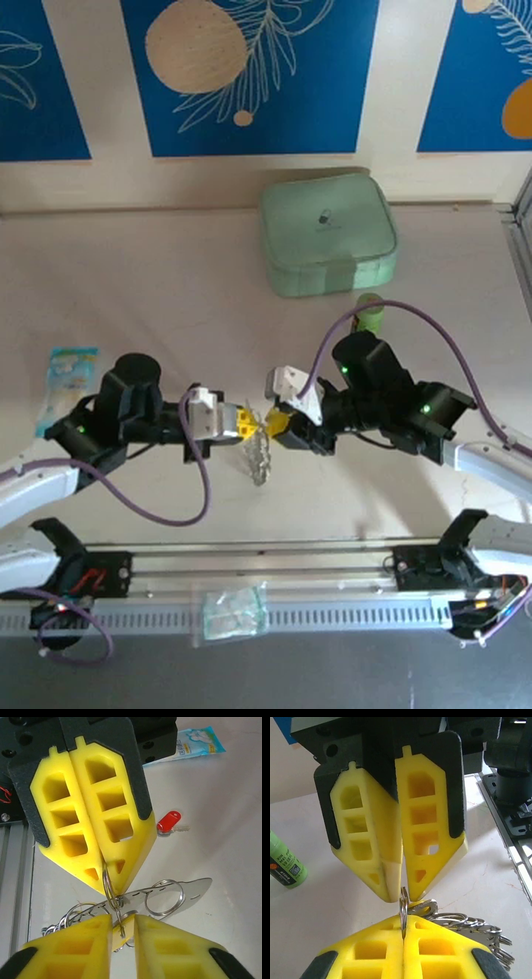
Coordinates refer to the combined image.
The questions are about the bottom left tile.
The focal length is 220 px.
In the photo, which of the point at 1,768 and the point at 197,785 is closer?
the point at 1,768

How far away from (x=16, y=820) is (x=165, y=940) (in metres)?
0.337

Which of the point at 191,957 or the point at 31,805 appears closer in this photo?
the point at 191,957

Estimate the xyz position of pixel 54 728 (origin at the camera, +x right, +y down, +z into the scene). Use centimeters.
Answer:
(-3.1, -4.9, 8.6)

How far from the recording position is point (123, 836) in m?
0.100

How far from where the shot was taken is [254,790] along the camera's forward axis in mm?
385

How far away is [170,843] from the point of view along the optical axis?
1.079 feet

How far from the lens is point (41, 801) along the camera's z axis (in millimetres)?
86

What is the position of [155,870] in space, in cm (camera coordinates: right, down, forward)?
(3.5, 3.1, 30.6)

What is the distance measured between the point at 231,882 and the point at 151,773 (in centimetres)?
23.7

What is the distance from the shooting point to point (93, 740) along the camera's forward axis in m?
0.082

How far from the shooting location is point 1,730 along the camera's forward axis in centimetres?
8.6

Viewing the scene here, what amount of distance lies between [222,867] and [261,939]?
98mm

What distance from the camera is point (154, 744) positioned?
12.0cm

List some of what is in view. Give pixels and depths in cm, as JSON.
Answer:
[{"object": "red key", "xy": [168, 820], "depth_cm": 34.5}, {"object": "table", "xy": [252, 826], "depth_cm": 34.6}]

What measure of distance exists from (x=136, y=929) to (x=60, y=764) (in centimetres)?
7.1

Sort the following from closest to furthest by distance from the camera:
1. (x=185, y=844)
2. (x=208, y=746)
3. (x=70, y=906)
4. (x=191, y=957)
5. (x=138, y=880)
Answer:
(x=191, y=957) < (x=70, y=906) < (x=138, y=880) < (x=185, y=844) < (x=208, y=746)

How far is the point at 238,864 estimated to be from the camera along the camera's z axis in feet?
1.025
